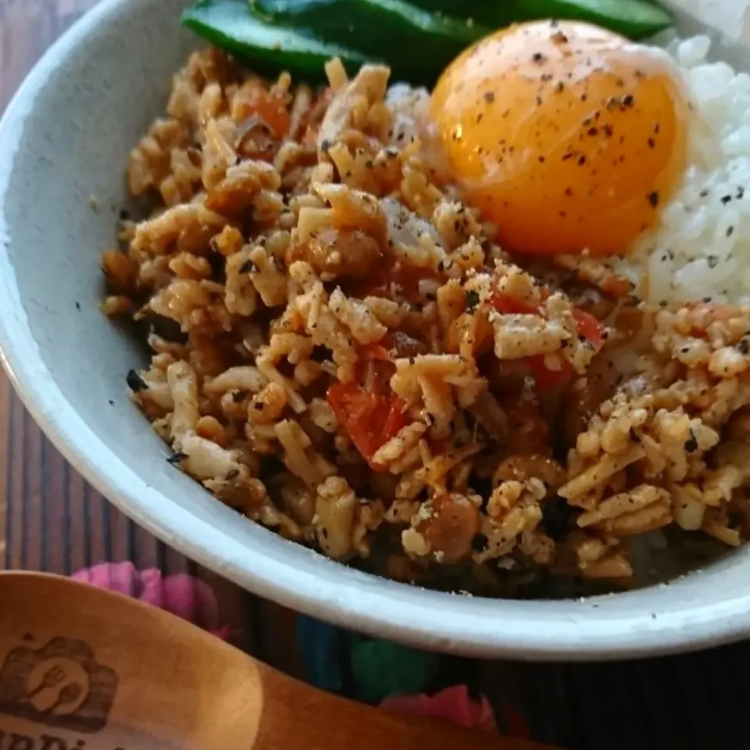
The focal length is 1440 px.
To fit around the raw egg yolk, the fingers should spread four centimetres.
